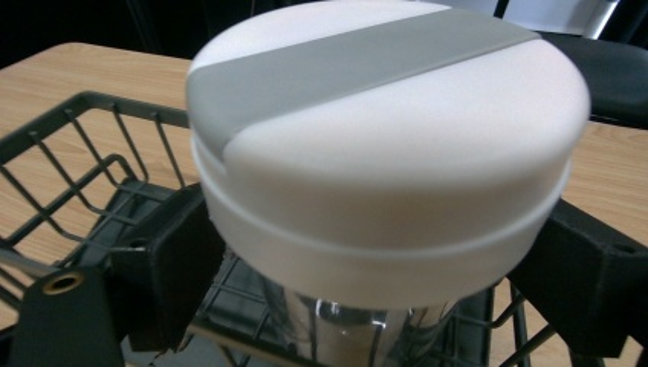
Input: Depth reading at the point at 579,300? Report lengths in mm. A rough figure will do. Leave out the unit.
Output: 66
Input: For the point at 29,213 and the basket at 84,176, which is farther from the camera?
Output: point at 29,213
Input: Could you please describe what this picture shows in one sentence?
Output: A gripper's two black fingers are on either side of a clear container with a white and grey lid, above a dark wire basket on a wooden table.
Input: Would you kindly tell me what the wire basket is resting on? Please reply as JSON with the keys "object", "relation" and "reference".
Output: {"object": "wire basket", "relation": "on", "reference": "wooden table"}
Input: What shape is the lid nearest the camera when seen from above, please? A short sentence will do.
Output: The lid is round.
